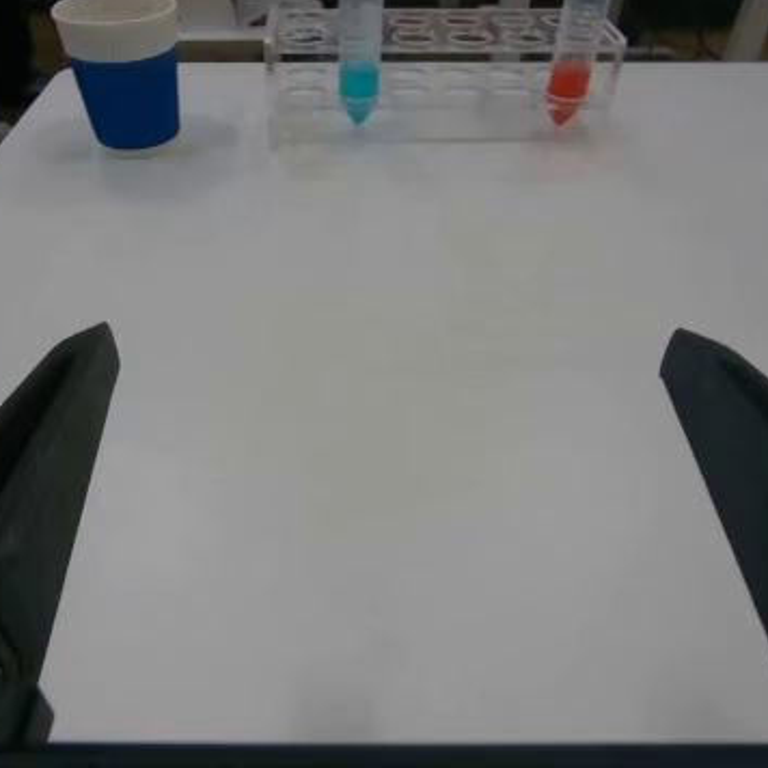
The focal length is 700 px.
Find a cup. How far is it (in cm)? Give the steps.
Position in the image: (119, 24)
Edge pixels: (74, 71), (175, 71)
Apparent span = 175 - 74 = 101 px
True span: about 6.4 cm
Distance from the camera = focal length * true span / apparent span = 700 * 6.4 / 101 = 44.4 cm
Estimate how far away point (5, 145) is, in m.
0.496
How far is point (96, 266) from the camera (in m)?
0.389
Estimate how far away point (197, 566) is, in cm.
25.3
